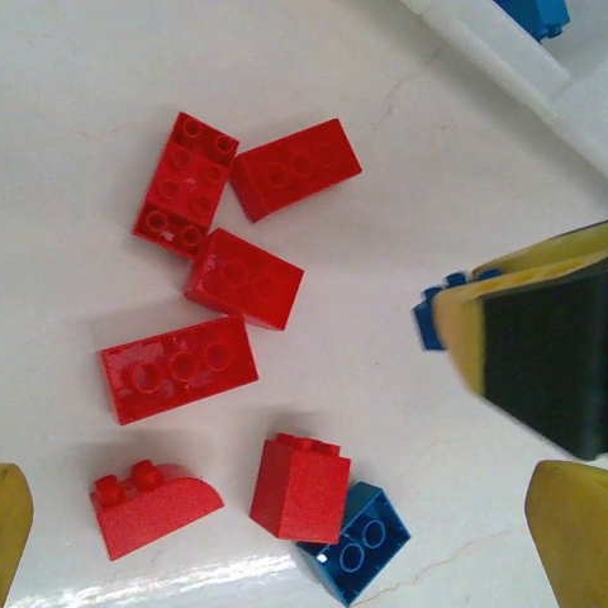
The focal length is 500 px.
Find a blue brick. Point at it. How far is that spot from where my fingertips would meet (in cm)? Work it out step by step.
Where the fingertips would meet: pixel (277, 488), depth ~ 9.4 cm
Blue brick: pixel (348, 564), depth ~ 23.8 cm
Forward = object depth - fingertip depth = 23.8 - 9.4 = 14.4 cm
Right of the fingertips ~ 3.7 cm
Down from the fingertips ~ 9.1 cm
Total distance = sqrt(forward**2 + right**2 + down**2) = sqrt(14.4**2 + 3.7**2 + 9.1**2) = 17.4 cm
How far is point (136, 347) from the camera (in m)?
0.207
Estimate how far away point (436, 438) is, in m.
0.293
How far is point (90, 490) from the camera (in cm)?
21.2
